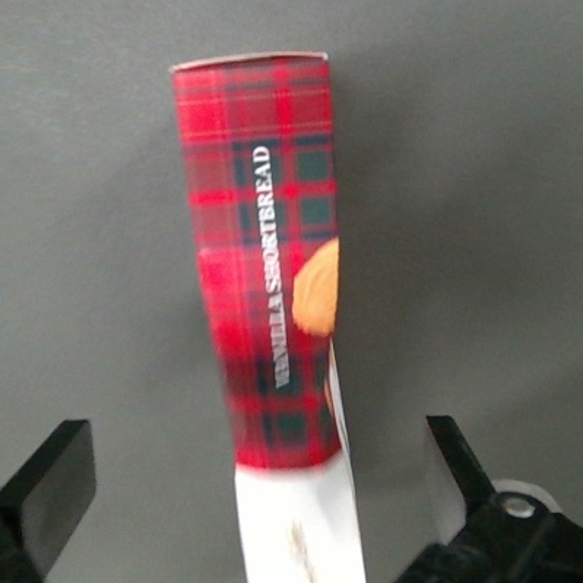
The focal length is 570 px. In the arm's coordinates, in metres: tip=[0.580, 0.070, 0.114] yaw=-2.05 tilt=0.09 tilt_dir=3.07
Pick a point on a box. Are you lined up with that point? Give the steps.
Box: pixel (263, 262)
Going straight down, the gripper lands at: (255, 406)
Gap right in the picture ~ 0.004 m
Gap up in the picture ~ 0.046 m
Picture right, in the arm's axes = (cos(yaw), sin(yaw)) = (cos(-2.05), sin(-2.05)) = (-0.461, -0.887)
Picture up, in the arm's axes = (-sin(yaw), cos(yaw)) = (0.887, -0.461)
Move = gap right * picture right + gap up * picture up = 0.004 * (-0.461, -0.887) + 0.046 * (0.887, -0.461) = (0.039, -0.025) m
Target = tip + move = (0.580, 0.070) + (0.039, -0.025) = (0.619, 0.045) m
Length of the move = sqrt(0.039**2 + (-0.025)**2) = 0.046 m
Lined up (within 0.02 m)? 0.046 >= 0.02, so no
